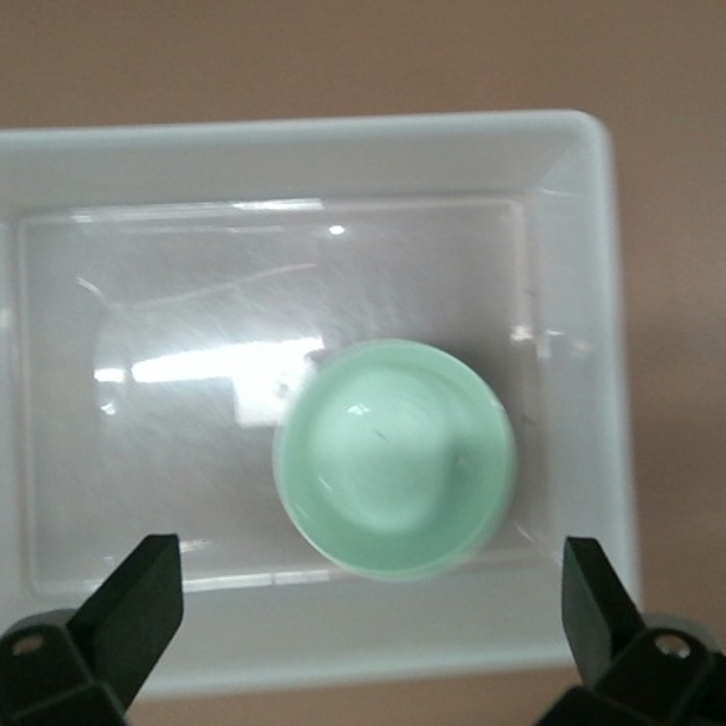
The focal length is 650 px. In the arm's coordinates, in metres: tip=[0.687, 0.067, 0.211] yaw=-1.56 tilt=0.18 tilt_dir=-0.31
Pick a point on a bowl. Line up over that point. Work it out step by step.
Bowl: at (395, 459)
Where the gripper would land: (376, 468)
Error right in the picture ≈ 0.011 m
Error up in the picture ≈ 0.005 m
Picture right, in the arm's axes = (cos(yaw), sin(yaw)) = (cos(-1.56), sin(-1.56)) = (0.011, -1.000)
Picture up, in the arm's axes = (-sin(yaw), cos(yaw)) = (1.000, 0.011)
Move = error right * picture right + error up * picture up = 0.011 * (0.011, -1.000) + 0.005 * (1.000, 0.011) = (0.005, -0.011) m
New position = tip + move = (0.687, 0.067) + (0.005, -0.011) = (0.692, 0.056) m
Length of the move = sqrt(0.005^2 + (-0.011)^2) = 0.012 m
Lined up before the move (within 0.02 m)? 0.012 < 0.02, so yes
